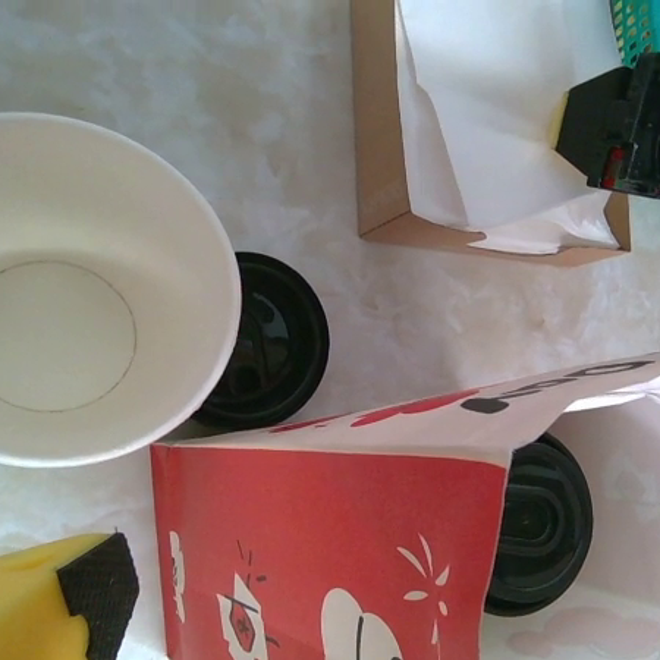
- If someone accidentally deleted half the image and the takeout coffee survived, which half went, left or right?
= left
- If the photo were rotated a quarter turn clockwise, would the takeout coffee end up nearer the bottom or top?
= bottom
